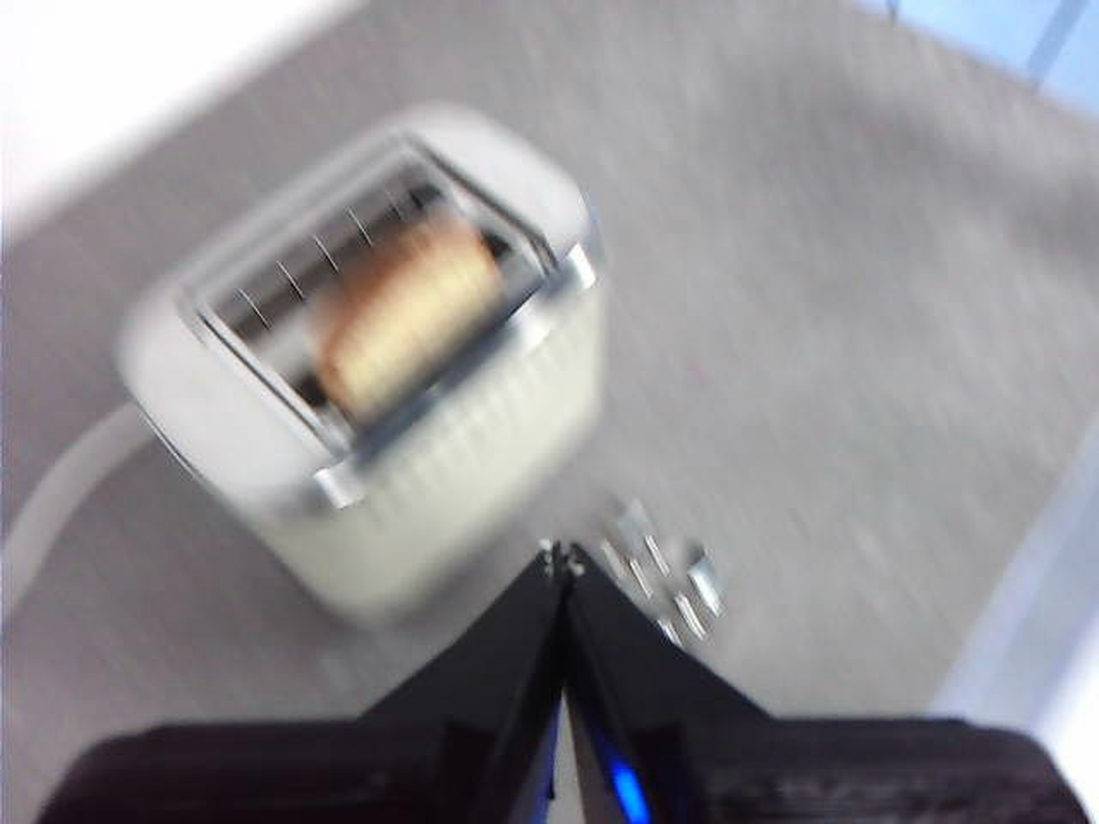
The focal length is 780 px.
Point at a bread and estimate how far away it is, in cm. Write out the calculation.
Location: (404, 309)
Endpoints: (320, 380), (480, 235)
Apparent size = √((480 − 320)² + (380 − 235)²) = 216 px
Actual size ≈ 10.5 cm
Distance = focal length × actual size ÷ apparent size = 780 × 10.5 ÷ 216 = 37.9 cm
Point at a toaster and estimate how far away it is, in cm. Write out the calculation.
Location: (464, 447)
Endpoints: (228, 507), (563, 172)
Apparent size = √((563 − 228)² + (507 − 172)²) = 474 px
Actual size ≈ 25.9 cm
Distance = focal length × actual size ÷ apparent size = 780 × 25.9 ÷ 474 = 42.6 cm
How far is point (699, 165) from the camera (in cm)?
71.3
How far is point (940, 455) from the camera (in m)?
0.565
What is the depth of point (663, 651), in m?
0.093
